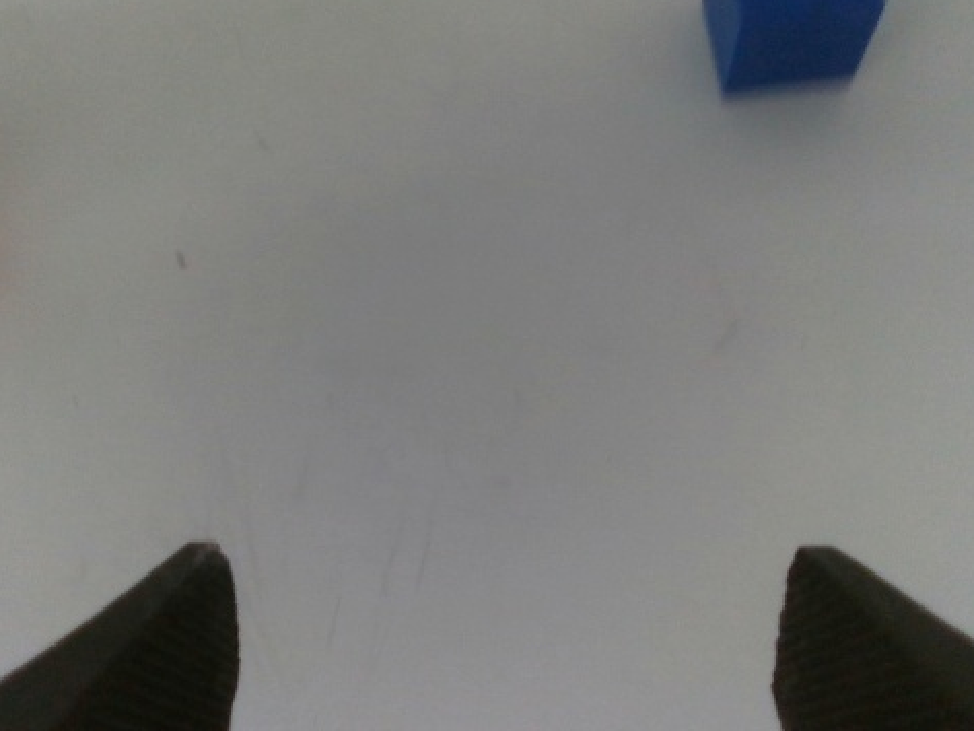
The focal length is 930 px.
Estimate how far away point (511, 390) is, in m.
0.346
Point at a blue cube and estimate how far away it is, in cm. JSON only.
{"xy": [793, 38], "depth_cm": 34.0}
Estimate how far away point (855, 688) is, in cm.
9.8
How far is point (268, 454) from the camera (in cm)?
34.8
